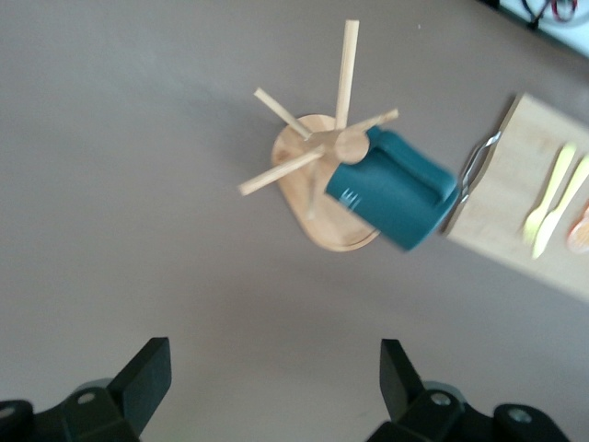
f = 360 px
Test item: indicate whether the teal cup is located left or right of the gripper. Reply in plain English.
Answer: Going by the photo, right.
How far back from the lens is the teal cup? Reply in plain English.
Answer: It's 29.6 cm away.
